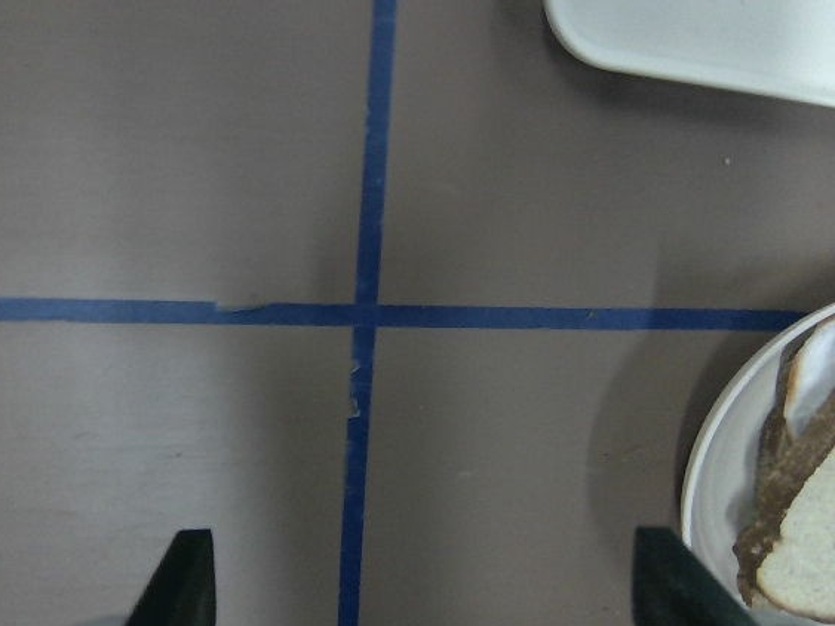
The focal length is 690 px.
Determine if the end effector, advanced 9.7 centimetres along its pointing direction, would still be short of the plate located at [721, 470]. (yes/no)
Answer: yes
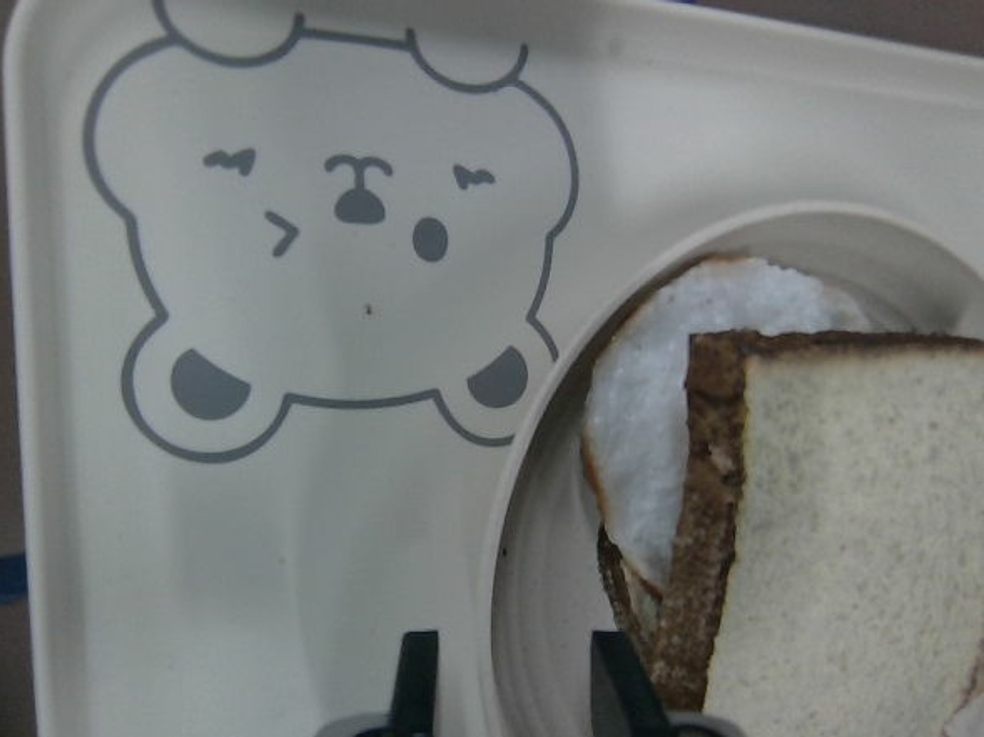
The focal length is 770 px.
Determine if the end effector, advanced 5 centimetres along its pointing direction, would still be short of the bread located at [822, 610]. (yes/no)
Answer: no
